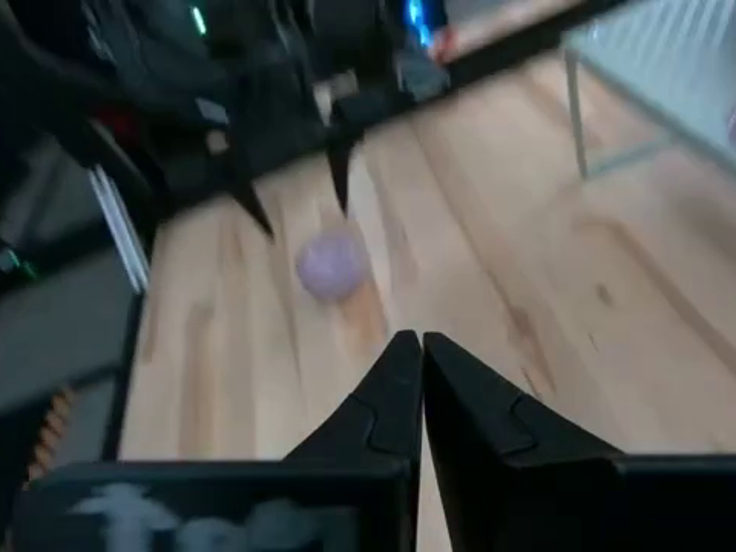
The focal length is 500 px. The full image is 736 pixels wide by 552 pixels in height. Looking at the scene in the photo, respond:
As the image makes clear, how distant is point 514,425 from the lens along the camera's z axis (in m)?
0.066

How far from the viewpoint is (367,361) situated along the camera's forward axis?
429 mm

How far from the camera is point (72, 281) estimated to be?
691mm

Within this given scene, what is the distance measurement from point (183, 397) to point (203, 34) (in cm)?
32.3

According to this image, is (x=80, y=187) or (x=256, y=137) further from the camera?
(x=80, y=187)

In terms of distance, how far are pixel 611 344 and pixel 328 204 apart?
35.0 centimetres

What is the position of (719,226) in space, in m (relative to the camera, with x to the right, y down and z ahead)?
(0.281, -0.040, 0.387)

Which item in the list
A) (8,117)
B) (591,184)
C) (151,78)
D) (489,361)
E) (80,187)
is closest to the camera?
(151,78)

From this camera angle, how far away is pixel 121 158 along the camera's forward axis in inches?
24.93

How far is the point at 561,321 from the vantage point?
386 millimetres

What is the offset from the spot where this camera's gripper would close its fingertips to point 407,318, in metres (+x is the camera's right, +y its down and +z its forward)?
(0.021, 0.020, 0.335)

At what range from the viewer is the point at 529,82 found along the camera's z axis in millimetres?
609

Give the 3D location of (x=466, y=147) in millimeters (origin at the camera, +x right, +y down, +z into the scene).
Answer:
(114, -147, 568)

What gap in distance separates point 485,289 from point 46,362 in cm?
51.2

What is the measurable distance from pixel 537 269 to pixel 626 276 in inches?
2.75

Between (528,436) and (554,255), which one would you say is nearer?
(528,436)

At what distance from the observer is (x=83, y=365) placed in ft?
1.847

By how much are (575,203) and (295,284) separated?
0.288 meters

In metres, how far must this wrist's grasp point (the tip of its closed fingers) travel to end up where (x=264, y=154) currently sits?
0.295

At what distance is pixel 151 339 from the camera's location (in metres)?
0.549

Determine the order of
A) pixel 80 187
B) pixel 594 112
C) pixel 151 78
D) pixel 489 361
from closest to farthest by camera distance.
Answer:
pixel 151 78, pixel 489 361, pixel 594 112, pixel 80 187

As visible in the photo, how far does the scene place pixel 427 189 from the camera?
548 mm

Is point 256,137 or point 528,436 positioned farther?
point 256,137

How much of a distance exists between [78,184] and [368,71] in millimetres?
407

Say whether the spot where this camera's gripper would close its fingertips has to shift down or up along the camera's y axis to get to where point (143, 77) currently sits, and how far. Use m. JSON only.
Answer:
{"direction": "up", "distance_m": 0.141}

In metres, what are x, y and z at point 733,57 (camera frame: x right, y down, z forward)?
(0.232, -0.139, 0.306)

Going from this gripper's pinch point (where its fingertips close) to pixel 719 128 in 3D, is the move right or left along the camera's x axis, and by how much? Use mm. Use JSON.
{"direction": "right", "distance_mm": 185}
